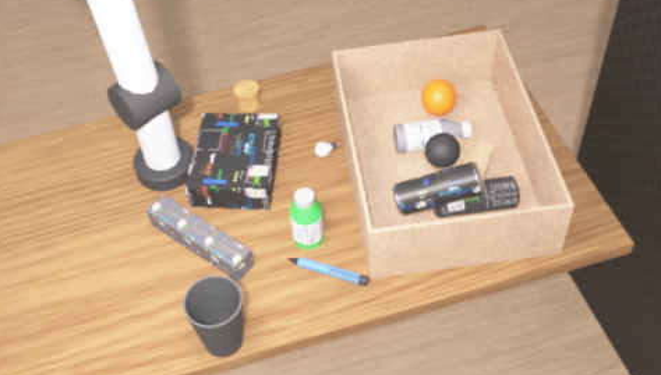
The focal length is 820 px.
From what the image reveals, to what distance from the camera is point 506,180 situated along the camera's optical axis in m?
1.329

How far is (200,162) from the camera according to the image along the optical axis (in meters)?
1.385

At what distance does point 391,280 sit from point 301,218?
0.169 meters

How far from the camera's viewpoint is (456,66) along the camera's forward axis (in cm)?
151.1

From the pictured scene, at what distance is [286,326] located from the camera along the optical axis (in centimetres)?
124.3

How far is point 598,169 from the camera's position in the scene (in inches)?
79.98

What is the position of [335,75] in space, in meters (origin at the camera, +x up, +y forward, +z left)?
(0.196, 1.443, -0.008)

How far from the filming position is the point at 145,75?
1.251 m

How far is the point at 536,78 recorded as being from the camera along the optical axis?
287.9 centimetres

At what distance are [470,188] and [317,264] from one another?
10.35 inches

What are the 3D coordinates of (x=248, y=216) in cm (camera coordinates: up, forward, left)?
(-4.9, 137.7, 13.7)

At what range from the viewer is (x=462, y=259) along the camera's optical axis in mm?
1283

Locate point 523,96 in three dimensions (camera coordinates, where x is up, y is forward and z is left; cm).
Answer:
(14.9, 136.1, -31.6)

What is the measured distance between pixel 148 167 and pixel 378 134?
410mm

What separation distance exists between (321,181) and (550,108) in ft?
5.196

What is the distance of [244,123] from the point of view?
143.8cm
